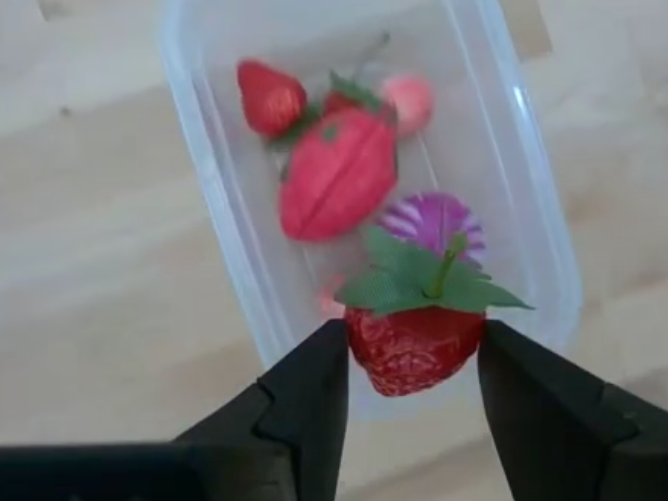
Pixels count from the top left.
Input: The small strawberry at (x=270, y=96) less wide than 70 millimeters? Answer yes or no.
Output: yes
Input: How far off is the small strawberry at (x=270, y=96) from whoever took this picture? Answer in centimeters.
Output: The depth is 22.8 centimeters.
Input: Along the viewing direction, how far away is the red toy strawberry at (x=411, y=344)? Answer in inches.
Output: Its depth is about 4.0 inches.
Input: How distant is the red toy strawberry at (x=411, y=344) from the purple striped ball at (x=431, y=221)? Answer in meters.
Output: That's roughly 0.129 meters.
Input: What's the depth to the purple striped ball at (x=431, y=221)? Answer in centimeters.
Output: Roughly 22.4 centimeters.
